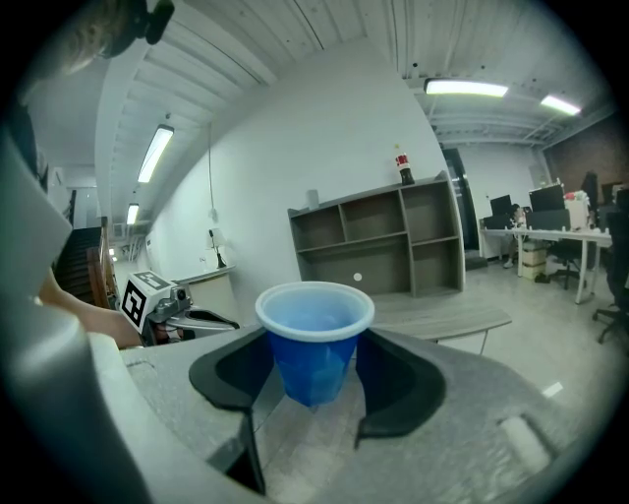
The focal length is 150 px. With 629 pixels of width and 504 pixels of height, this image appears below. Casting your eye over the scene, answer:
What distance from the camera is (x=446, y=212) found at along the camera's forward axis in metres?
0.623

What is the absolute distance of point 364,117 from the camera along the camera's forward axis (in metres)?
0.732

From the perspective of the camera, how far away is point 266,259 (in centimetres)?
115.2

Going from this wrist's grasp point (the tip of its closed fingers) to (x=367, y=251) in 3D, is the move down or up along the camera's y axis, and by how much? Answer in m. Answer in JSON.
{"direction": "up", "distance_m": 0.057}

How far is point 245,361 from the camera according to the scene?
60 millimetres

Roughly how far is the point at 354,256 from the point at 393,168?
1.861 feet

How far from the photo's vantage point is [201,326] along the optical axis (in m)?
0.166

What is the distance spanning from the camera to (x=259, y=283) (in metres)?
1.217

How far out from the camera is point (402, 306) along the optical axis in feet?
2.040

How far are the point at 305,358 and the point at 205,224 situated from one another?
191.8cm

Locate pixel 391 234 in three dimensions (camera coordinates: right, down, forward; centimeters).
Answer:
(36.9, -8.5, 67.1)

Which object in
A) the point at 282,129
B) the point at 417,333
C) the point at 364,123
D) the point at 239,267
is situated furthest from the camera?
the point at 239,267

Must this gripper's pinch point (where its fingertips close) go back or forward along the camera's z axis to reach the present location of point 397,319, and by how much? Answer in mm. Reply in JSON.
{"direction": "forward", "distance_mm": 428}

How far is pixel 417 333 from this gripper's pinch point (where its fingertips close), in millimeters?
524

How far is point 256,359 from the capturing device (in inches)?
2.68

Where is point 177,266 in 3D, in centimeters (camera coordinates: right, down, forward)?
(-237.3, 24.1, 199.5)

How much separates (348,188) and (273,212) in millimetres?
569

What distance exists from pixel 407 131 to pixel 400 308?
3.267ft

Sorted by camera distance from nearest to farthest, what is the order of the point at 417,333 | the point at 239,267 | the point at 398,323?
the point at 417,333 < the point at 398,323 < the point at 239,267

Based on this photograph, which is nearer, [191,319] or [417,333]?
[191,319]

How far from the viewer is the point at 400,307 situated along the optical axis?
62.1 cm

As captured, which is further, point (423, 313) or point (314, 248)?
point (314, 248)

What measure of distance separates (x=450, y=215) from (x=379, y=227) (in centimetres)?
38.7

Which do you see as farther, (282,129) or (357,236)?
(282,129)

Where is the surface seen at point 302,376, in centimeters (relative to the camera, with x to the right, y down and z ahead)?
(-0.8, 7.2, 7.1)

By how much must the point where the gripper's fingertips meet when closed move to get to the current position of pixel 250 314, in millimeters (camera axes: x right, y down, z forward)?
(-640, 562, 1227)

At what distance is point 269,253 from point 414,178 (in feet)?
3.602
